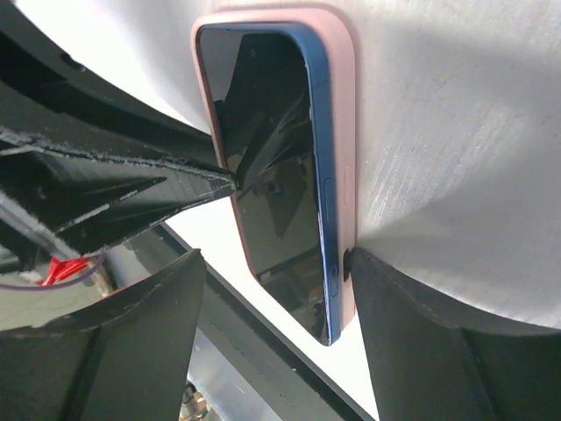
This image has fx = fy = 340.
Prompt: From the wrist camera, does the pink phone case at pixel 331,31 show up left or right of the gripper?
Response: right

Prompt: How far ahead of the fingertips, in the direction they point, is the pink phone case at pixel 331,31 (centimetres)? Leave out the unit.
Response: 2.4

